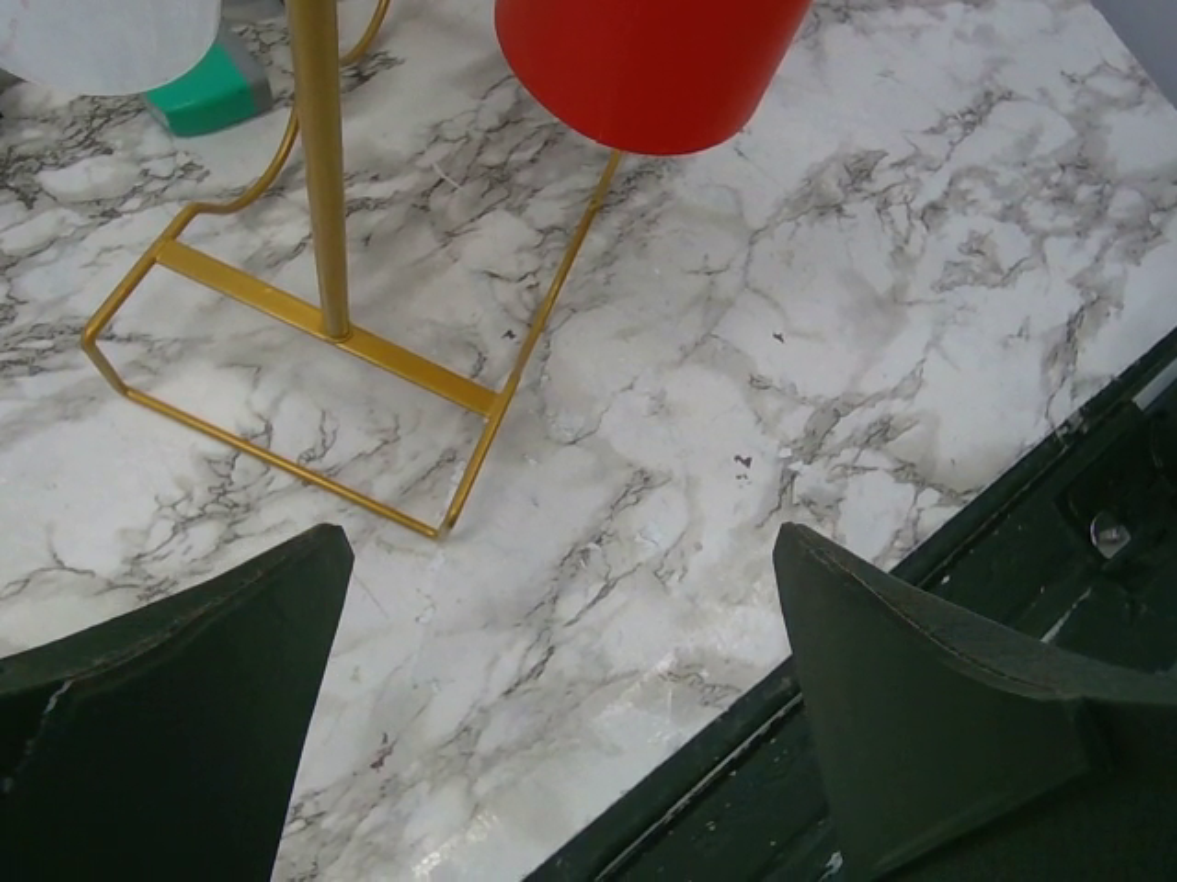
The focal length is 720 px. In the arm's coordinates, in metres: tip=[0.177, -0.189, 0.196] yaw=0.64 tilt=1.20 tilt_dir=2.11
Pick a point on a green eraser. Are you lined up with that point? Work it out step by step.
Green eraser: pixel (223, 92)
Where the gripper would land if it went straight down: (467, 618)
Error right in the picture ~ -0.131 m
Error up in the picture ~ 0.236 m
Picture right, in the arm's axes = (cos(yaw), sin(yaw)) = (cos(0.64), sin(0.64)) = (0.802, 0.597)
Picture up, in the arm's axes = (-sin(yaw), cos(yaw)) = (-0.597, 0.802)
Move = error right * picture right + error up * picture up = -0.131 * (0.802, 0.597) + 0.236 * (-0.597, 0.802) = (-0.246, 0.111) m
Target = tip + move = (0.177, -0.189) + (-0.246, 0.111) = (-0.069, -0.078) m
Distance to move = sqrt((-0.246)**2 + 0.111**2) = 0.270 m
Lined up (within 0.02 m)? 0.270 >= 0.02, so no
